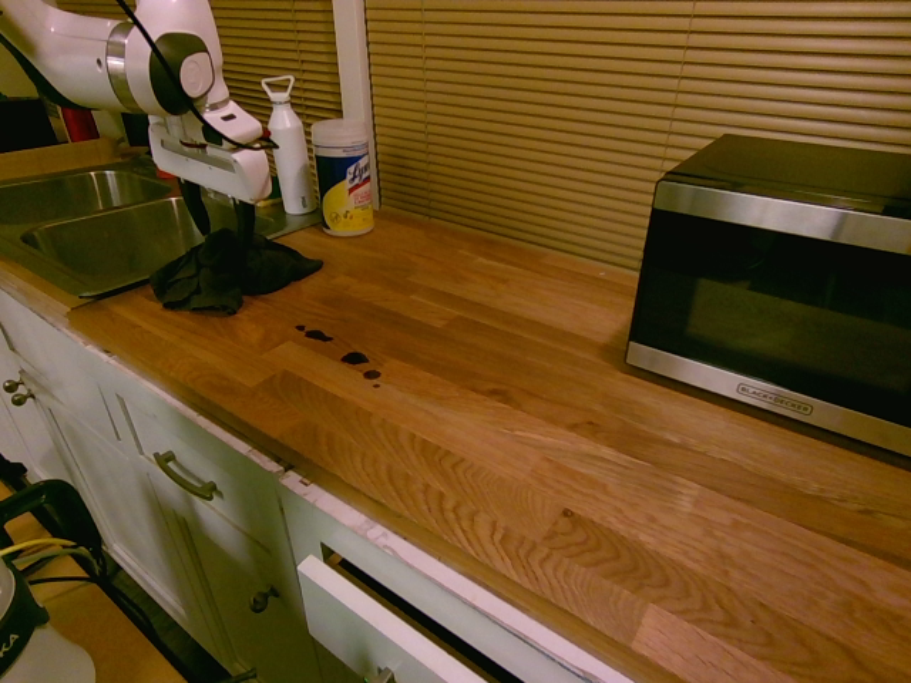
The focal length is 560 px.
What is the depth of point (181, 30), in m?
0.627
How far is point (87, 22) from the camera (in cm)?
60.2
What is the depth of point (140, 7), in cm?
61.6
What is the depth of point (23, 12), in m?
0.550
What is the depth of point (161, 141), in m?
0.802
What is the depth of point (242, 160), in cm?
73.3
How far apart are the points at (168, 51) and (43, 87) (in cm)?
15.0
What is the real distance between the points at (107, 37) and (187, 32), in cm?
8.1
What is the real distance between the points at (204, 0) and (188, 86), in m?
0.121
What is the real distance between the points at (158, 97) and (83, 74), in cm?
7.8
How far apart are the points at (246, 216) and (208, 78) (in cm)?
20.3
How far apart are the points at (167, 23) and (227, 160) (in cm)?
17.4
